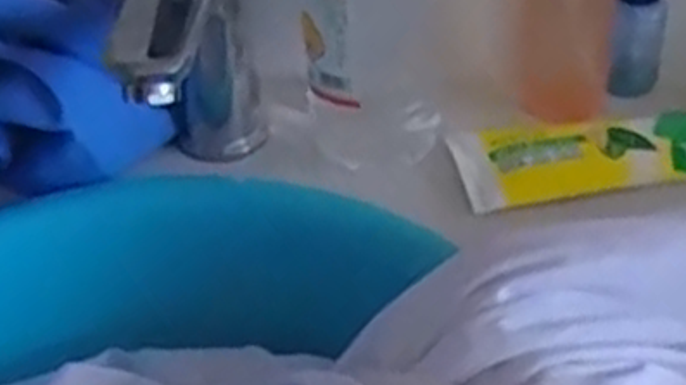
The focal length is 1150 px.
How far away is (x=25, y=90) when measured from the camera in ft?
1.719

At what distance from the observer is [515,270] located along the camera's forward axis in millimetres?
470

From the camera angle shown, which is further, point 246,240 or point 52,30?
point 246,240

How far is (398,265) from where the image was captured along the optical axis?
0.581 meters

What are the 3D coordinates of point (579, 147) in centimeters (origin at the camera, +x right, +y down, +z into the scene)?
(11.4, -2.2, 57.2)

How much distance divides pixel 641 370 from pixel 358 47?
227mm

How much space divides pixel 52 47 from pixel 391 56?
0.178 metres

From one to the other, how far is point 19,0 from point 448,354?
0.796ft

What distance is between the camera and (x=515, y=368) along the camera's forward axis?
448 mm

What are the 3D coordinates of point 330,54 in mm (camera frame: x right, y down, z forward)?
(-6, -65, 542)

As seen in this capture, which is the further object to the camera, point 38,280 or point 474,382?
point 38,280

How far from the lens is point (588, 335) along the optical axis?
0.457 metres

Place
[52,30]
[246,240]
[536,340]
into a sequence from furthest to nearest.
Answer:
[246,240]
[52,30]
[536,340]

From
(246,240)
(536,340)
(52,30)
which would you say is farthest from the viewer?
(246,240)

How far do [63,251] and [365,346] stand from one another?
16.1 cm

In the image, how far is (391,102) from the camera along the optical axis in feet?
2.022

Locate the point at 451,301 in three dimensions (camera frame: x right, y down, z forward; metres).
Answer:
(0.044, 0.044, 0.479)

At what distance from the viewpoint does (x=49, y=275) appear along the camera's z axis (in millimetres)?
566

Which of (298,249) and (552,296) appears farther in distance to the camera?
(298,249)

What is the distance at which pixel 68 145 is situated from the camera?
53.6 cm

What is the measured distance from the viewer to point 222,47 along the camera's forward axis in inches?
23.47

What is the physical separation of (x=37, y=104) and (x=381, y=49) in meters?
0.181
